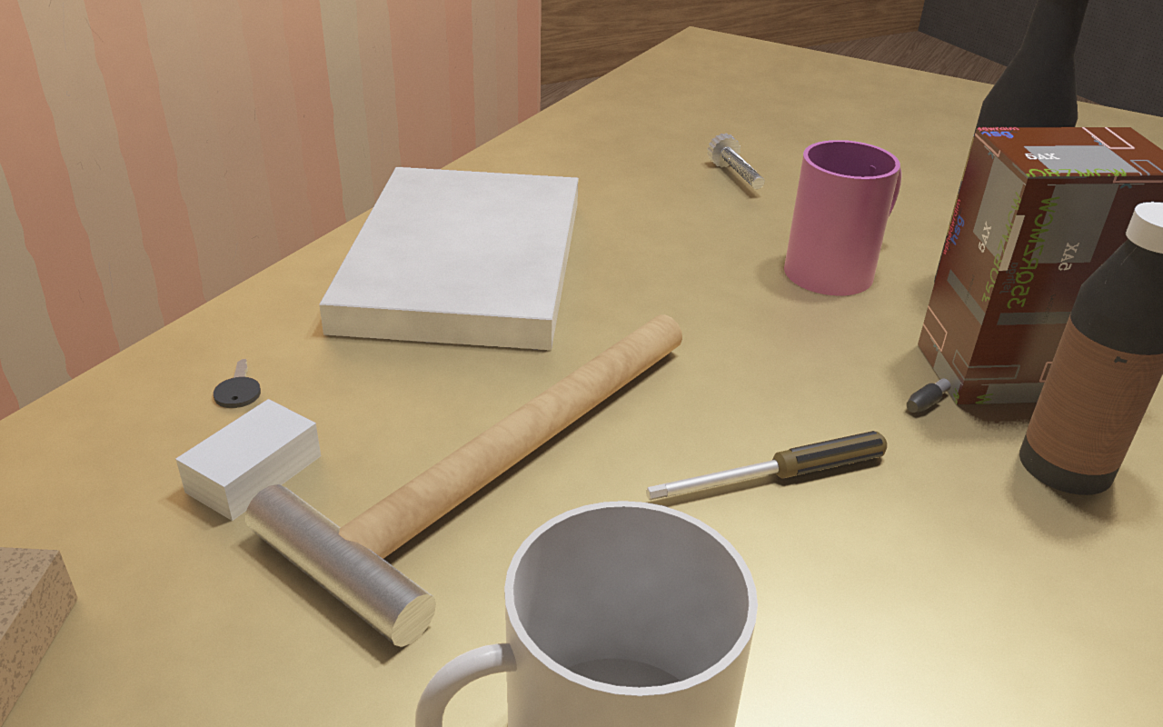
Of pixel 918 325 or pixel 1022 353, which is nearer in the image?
pixel 1022 353

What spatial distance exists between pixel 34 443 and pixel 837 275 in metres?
0.529

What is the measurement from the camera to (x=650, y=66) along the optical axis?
1.122 m

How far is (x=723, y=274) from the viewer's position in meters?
0.739

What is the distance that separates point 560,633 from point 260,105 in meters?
0.737

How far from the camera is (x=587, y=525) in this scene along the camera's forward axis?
0.392 m

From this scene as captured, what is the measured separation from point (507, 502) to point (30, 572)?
226 millimetres

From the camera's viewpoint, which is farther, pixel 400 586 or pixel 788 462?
pixel 788 462

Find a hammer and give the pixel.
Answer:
(438, 492)

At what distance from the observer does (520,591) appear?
37.4 cm

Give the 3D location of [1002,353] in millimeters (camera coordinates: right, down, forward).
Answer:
(254, -6, 593)

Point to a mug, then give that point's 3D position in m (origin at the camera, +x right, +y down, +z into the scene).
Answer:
(840, 215), at (0.180, -0.102, 0.683)

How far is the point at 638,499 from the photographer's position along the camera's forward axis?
0.536m

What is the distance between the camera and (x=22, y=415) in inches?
22.77

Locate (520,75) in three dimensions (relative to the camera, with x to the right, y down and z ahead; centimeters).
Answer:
(-8.6, -40.2, 137.4)

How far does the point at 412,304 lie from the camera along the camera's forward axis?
25.35 inches

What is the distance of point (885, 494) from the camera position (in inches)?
21.45

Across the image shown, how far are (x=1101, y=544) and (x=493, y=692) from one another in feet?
1.075

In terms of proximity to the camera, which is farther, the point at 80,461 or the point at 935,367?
the point at 935,367
